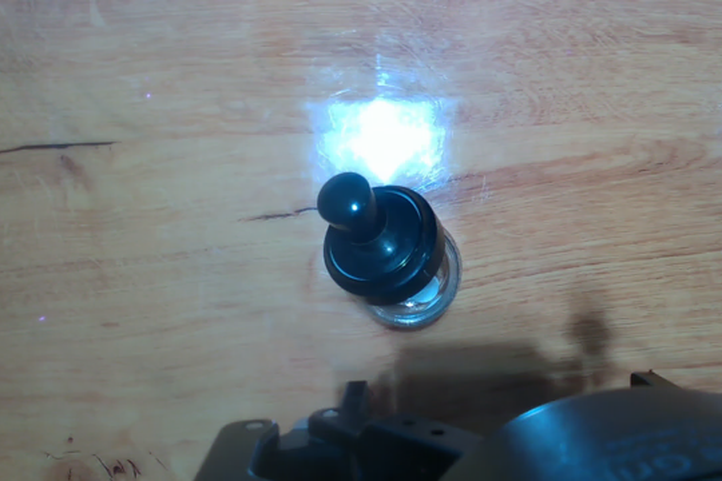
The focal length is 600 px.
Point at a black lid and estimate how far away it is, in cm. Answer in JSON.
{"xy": [385, 233], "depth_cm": 29.9}
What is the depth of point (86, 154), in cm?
42.5
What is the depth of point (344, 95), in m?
0.424
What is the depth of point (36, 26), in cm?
42.4
